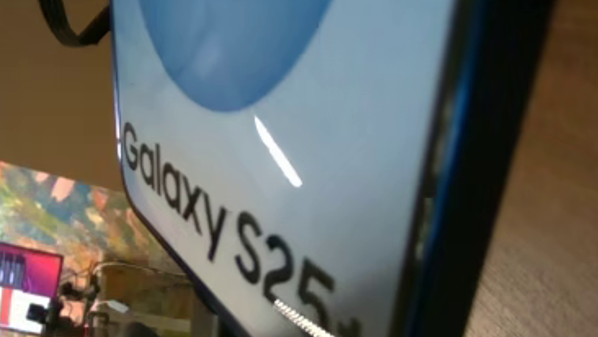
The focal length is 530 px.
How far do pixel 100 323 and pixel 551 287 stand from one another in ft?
6.823

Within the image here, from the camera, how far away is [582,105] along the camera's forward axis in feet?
1.064

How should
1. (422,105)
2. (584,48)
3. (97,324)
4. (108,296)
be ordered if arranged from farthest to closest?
(108,296) → (97,324) → (584,48) → (422,105)

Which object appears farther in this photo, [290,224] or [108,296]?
[108,296]

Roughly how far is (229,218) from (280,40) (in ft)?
0.075

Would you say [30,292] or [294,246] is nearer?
[294,246]

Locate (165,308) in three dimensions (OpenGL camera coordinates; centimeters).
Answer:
(-62.3, -65.5, -239.1)

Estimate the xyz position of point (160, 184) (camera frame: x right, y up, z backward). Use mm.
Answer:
(-21, -2, -79)

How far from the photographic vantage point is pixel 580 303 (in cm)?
28.9

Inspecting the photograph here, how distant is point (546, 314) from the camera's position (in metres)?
0.303

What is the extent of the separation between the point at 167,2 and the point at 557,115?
12.33 inches

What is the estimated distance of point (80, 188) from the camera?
237.6 centimetres

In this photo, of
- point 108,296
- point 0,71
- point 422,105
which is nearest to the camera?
point 422,105

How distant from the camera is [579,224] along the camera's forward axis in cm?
30.4

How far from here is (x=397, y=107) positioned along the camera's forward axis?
0.042m

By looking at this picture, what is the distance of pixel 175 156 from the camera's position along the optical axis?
74 millimetres

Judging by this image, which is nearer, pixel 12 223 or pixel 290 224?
pixel 290 224

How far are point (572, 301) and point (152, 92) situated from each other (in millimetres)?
280

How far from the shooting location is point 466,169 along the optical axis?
0.040 metres

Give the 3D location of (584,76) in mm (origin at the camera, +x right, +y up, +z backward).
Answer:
(156, 50, -329)

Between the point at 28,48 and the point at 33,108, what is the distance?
0.088 m

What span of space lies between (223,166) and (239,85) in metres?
0.010

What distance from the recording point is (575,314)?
290 millimetres
